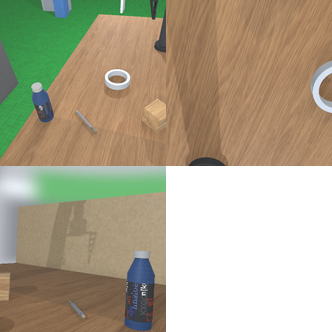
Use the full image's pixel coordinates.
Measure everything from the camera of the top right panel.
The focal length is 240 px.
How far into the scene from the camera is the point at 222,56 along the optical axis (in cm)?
41.3

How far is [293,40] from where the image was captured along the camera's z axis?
1.278ft

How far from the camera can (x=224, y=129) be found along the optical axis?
1.584 feet

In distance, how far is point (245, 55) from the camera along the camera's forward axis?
0.409 metres

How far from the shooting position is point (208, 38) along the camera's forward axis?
40.2 centimetres

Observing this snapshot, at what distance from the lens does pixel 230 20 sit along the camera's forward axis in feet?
1.263

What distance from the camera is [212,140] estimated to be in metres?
0.497

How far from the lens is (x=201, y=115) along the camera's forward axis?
47.2 cm

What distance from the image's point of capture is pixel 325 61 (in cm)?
40.1
